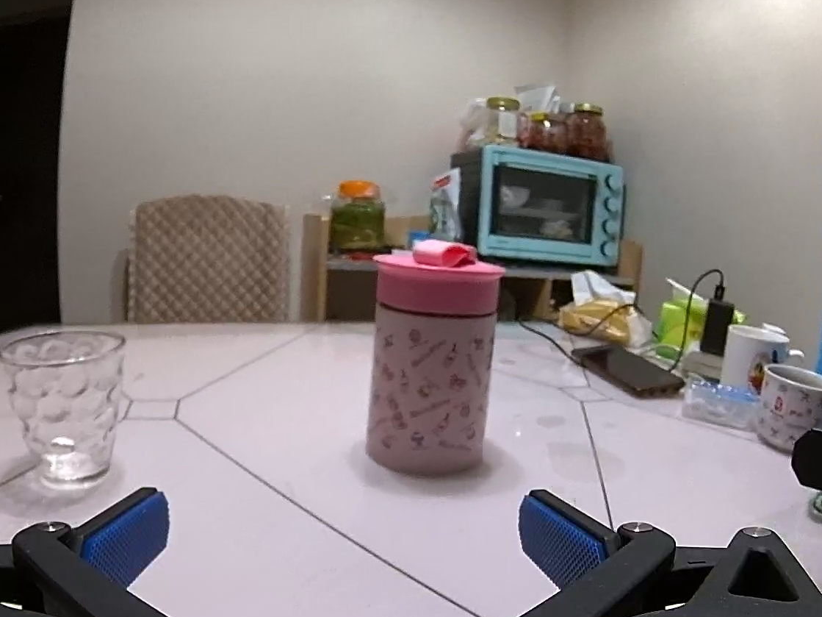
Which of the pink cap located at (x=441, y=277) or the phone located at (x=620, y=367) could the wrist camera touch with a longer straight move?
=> The phone.
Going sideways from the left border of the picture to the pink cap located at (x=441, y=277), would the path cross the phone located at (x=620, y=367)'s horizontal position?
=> No.
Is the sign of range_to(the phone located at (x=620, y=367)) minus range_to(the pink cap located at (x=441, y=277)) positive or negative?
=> Positive.
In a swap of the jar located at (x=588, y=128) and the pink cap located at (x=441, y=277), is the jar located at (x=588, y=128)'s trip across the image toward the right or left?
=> Left.
